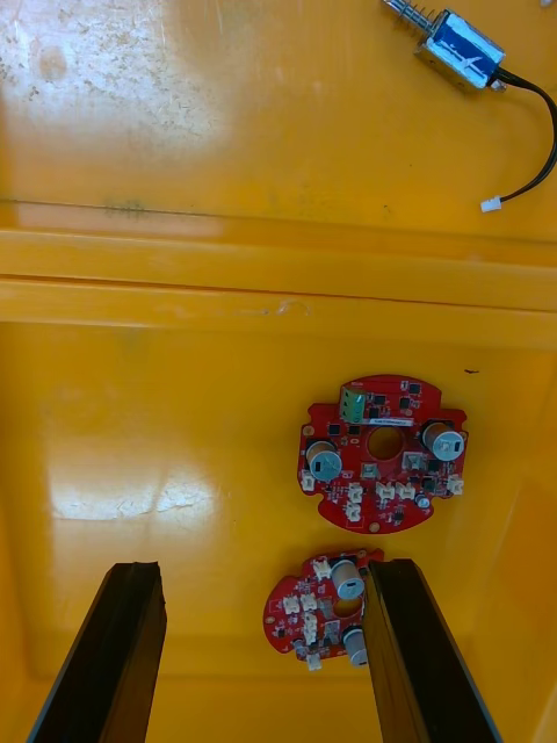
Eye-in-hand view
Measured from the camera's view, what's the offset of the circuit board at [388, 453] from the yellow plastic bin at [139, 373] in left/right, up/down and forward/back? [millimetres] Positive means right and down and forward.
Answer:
(132, 45, 17)
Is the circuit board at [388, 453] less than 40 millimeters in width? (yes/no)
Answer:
No.
